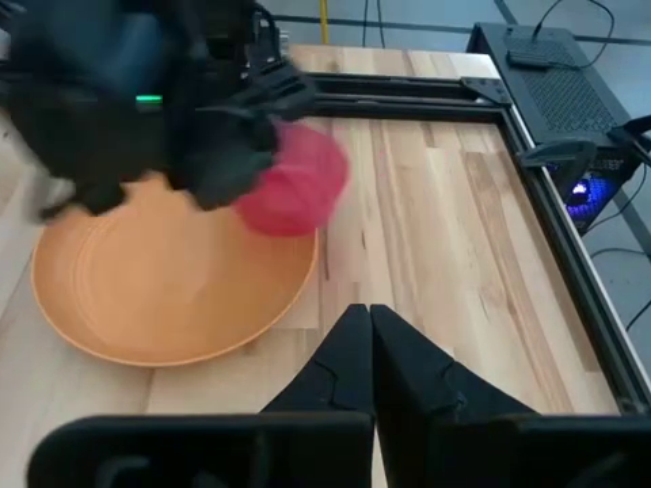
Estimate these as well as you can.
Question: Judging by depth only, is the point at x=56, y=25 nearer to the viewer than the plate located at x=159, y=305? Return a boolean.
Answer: true

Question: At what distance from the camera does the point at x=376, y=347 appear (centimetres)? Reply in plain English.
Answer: Seen from the camera, the point at x=376, y=347 lies at a depth of 8.3 cm.

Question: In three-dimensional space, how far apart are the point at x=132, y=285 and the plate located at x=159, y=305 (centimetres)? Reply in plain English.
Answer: The distance from the point at x=132, y=285 to the plate located at x=159, y=305 is 3.5 cm.

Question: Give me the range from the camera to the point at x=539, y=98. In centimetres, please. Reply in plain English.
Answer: The range from the camera to the point at x=539, y=98 is 95.8 cm.

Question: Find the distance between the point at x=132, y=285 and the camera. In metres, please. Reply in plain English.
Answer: The distance between the lens and the point at x=132, y=285 is 0.399 m.

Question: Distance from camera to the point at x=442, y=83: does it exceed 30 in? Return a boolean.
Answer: false

